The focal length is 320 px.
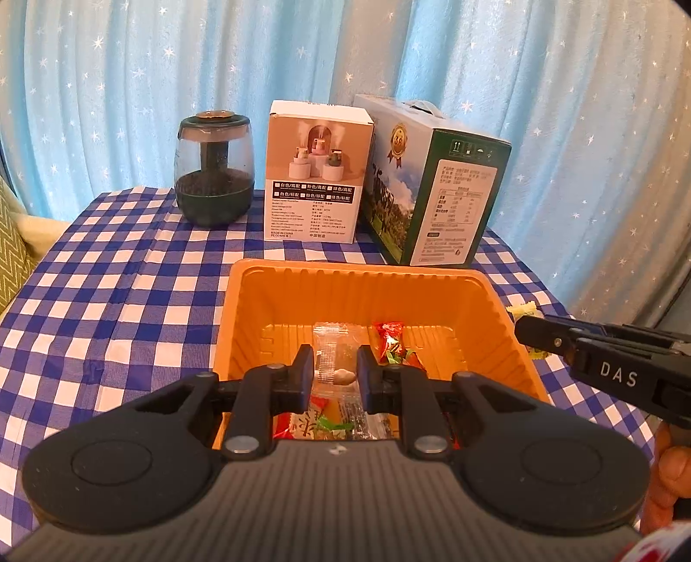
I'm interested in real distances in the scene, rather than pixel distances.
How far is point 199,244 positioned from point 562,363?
534 millimetres

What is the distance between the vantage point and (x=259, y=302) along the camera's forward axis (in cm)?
31.3

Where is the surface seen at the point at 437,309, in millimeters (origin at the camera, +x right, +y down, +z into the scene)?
(114, 40, 355)

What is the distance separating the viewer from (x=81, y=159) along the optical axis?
0.71 metres

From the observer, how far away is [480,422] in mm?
66

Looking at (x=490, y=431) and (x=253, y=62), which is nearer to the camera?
(x=490, y=431)

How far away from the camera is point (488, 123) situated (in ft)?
1.94

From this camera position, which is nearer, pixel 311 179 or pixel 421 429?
pixel 421 429

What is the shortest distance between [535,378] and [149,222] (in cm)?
56.3

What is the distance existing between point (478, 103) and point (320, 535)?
0.73 meters

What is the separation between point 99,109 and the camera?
60.1 centimetres

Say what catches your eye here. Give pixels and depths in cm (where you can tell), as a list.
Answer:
- blue star-print curtain (130, 87): 58.6 cm
- red candy (389, 342): 31.6 cm
- dark jar (213, 169): 42.6 cm
- clear packet (331, 355)
- bench (108, 303): 31.3 cm
- green box (436, 190): 36.8 cm

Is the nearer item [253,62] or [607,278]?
[253,62]

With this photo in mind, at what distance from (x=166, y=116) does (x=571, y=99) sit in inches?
38.68

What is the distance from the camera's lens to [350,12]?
0.44m

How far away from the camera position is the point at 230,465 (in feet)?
0.17

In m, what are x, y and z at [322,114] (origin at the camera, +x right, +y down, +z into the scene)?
(-0.018, -0.206, 0.381)

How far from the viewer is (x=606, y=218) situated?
0.72 meters
